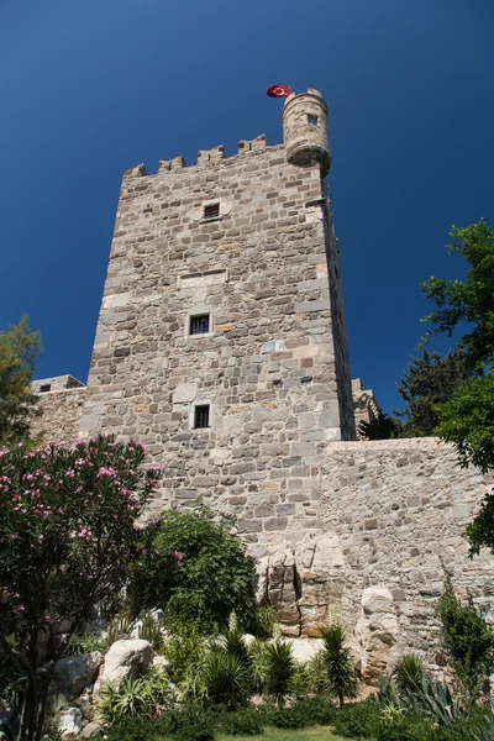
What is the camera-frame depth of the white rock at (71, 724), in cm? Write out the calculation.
Edges: (69, 707), (69, 737)
Real span across the line of sight: about 36.6 cm
Span in the image = 737 - 707 = 30 px
Focal length: about 530 px
Distance from the camera = focal length * real span / span in the image = 530 * 36.6 / 30 = 646.6 cm
